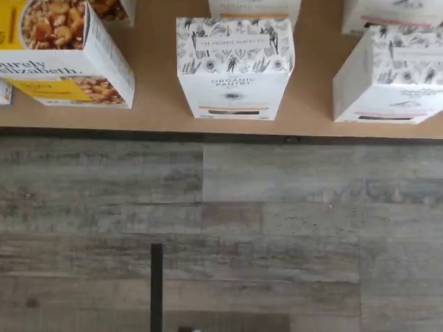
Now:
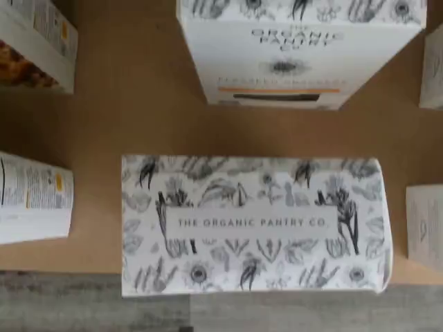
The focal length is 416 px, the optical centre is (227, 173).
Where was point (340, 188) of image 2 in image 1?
[270, 26]
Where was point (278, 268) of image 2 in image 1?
[243, 61]
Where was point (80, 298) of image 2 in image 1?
[134, 161]
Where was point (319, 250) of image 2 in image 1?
[261, 53]
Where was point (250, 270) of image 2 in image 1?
[231, 63]
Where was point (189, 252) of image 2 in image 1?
[205, 56]
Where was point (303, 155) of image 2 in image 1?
hidden
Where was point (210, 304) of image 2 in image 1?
[215, 165]
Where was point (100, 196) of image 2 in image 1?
[150, 85]
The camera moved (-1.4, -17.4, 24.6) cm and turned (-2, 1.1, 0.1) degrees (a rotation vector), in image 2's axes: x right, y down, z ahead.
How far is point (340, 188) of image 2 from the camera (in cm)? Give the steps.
Same point in image 1: (270, 26)
Lens distortion: small
Without the rotation = (270, 26) rotated by (2, -1.1, -0.1) degrees = (262, 10)
Parallax in y = 10 − 188 = -178 px
Pixels from centre = 10 − 173 = -163 px
Depth = (focal length × move down − pixels from centre × move ahead) ÷ parallax = (416 × (-17.4) − (-163) × 24.6) ÷ (-178) = (-7238.4 − (-4009.8)) ÷ (-178) = -3228.6 ÷ (-178) = 18.1 cm
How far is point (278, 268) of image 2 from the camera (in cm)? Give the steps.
Same point in image 1: (243, 61)
Lens distortion: small
Without the rotation = (243, 61) rotated by (2, -1.1, -0.1) degrees = (235, 45)
Parallax in y = 45 − 268 = -223 px
Pixels from centre = 45 − 173 = -128 px
Depth = (focal length × move down − pixels from centre × move ahead) ÷ parallax = (416 × (-17.4) − (-128) × 24.6) ÷ (-223) = (-7238.4 − (-3148.8)) ÷ (-223) = -4089.6 ÷ (-223) = 18.3 cm
